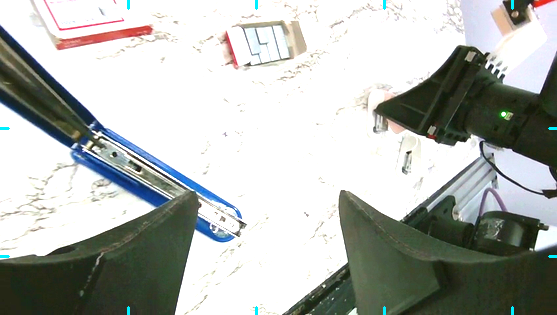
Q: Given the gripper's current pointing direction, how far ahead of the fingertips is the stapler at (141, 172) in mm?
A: 46
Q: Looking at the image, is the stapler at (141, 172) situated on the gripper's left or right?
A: left
